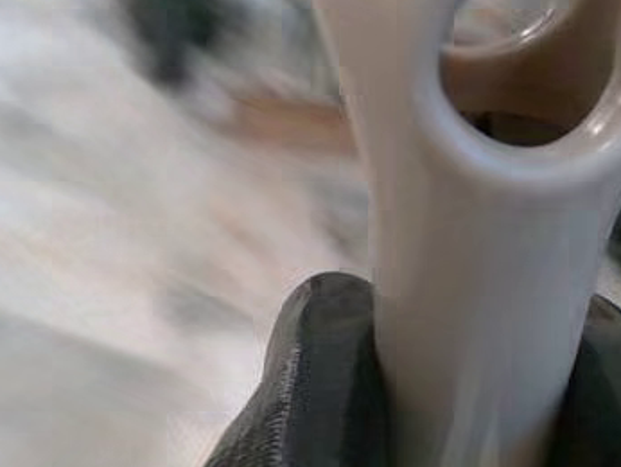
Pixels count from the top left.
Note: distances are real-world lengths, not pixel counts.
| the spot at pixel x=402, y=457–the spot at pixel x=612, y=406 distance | 1in. |
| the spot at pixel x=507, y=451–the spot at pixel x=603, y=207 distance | 1in. |
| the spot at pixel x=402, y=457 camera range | 3in. |
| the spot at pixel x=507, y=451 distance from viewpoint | 3in. |
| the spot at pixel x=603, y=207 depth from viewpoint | 2in. |
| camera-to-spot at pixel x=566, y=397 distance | 3in. |
